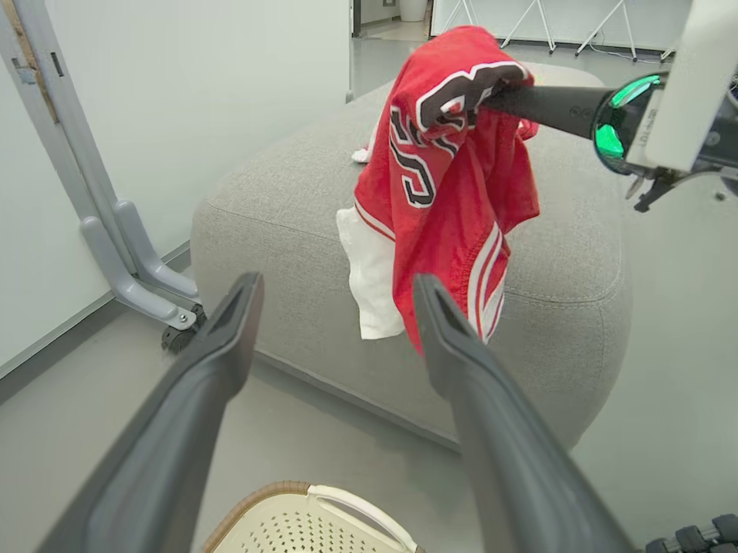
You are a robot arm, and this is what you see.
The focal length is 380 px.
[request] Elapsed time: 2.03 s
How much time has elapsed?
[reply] The elapsed time is 2.03 s.
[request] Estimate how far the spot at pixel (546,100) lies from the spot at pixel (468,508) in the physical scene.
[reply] Roughly 51.3cm.
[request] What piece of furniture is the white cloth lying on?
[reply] The white cloth is lying on the grey upholstered seat.
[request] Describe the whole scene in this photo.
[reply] A robot arm on the right is holding up a red jersey with black and white lettering over a large grey upholstered seat, with some white fabric behind it. Two grey gripper fingers reach in from the bottom of the view, and part of a woven-look basket shows on the grey floor between them. White panels, one with a wheeled metal frame, stand in the background.
